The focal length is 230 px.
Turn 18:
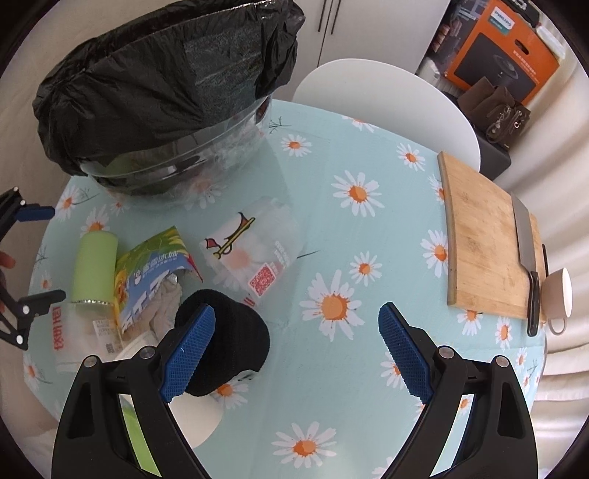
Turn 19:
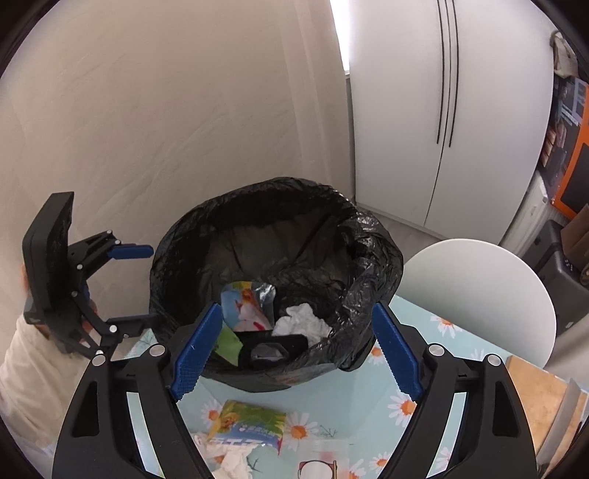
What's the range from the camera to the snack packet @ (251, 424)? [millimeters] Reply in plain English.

About 205 millimetres.

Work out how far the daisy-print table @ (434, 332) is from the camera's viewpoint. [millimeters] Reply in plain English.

280 millimetres from the camera.

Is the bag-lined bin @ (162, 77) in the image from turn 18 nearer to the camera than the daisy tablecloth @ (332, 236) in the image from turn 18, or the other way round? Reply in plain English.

It looks like the bag-lined bin is nearer.

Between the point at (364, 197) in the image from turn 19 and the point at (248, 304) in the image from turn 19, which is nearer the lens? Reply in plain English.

Should be the point at (248, 304) in the image from turn 19.

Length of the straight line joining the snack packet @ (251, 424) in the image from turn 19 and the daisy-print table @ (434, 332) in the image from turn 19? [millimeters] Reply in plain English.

Estimated: 290 millimetres.

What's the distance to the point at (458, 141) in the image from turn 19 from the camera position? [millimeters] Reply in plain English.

744 millimetres.

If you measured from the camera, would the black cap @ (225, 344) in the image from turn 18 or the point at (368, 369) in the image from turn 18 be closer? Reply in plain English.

The black cap @ (225, 344) in the image from turn 18 is the nearer one.

